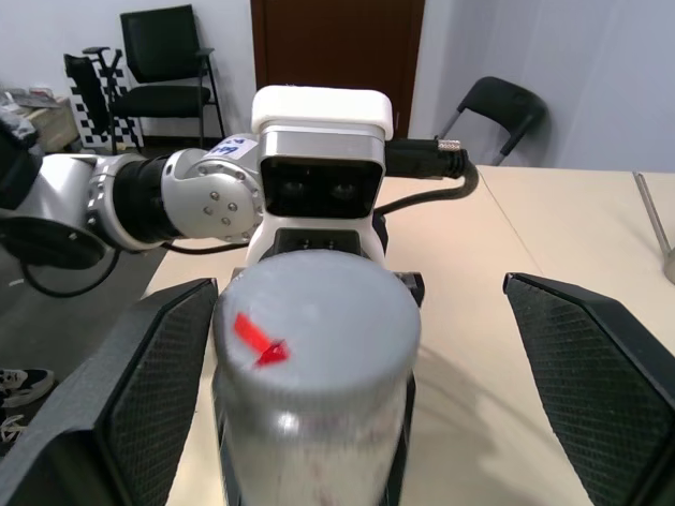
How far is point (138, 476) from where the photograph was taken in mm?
62

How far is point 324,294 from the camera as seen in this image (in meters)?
0.10

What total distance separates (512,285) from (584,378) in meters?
0.03

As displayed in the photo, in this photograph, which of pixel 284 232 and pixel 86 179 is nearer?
pixel 284 232

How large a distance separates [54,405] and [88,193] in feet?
0.82

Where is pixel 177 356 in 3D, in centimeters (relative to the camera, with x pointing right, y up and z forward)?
(-2.9, -1.9, 7.6)

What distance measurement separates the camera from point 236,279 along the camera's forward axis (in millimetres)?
110

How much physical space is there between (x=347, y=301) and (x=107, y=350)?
0.05m

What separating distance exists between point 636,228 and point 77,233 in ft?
2.01

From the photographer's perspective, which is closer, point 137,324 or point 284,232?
point 137,324

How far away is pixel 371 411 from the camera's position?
0.09m

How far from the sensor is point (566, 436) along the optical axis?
0.08 metres

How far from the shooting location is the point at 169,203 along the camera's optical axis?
248 mm

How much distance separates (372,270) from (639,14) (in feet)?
3.65

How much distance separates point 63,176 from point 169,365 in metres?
0.25

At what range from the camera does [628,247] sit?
505 millimetres

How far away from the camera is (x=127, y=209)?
0.26 meters

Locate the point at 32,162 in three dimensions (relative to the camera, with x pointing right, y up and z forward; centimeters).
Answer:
(-18.8, 5.6, 25.7)

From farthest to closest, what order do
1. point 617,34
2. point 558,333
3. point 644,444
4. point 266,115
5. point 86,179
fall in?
point 617,34
point 86,179
point 266,115
point 558,333
point 644,444

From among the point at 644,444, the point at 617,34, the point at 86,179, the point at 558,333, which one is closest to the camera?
the point at 644,444

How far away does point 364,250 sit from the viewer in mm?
170

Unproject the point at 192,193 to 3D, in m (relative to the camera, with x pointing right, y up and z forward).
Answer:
(-0.083, 0.034, 0.242)

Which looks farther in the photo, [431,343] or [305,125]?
[431,343]
